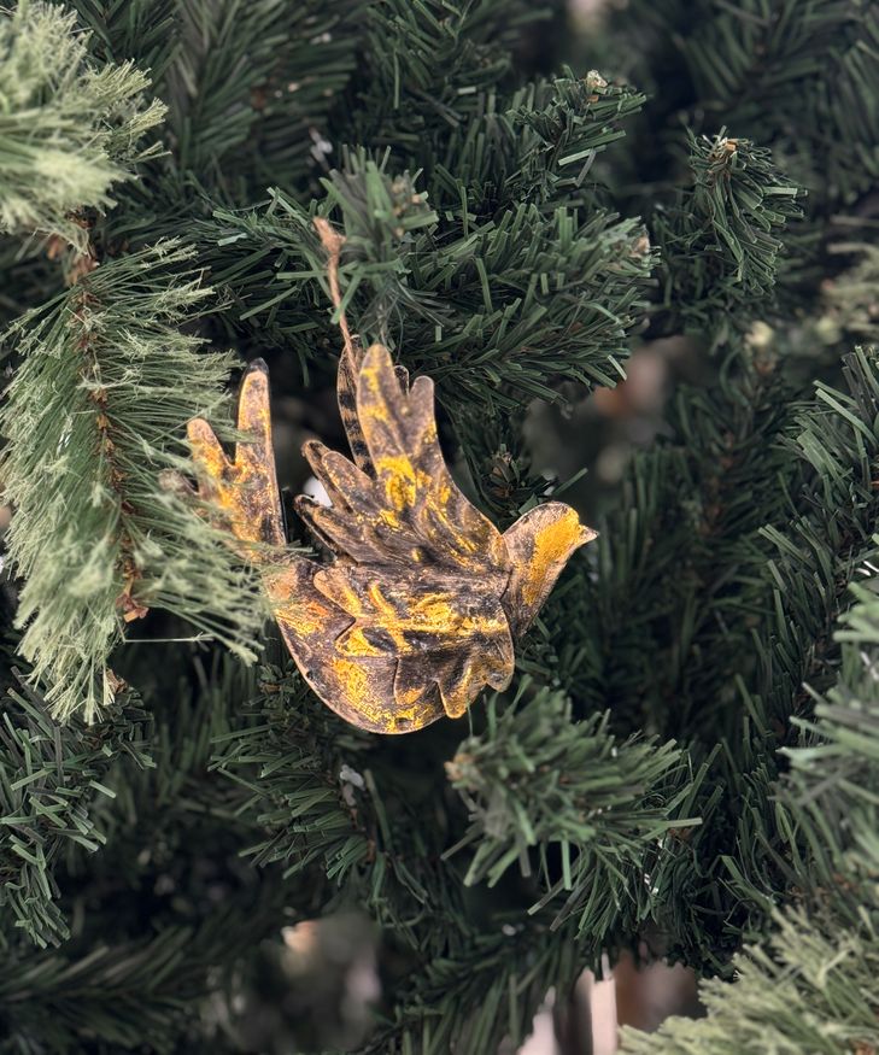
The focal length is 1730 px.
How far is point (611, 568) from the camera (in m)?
0.498
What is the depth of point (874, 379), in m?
0.420
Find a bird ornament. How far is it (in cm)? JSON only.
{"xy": [384, 549], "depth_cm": 41.2}
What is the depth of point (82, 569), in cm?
37.5
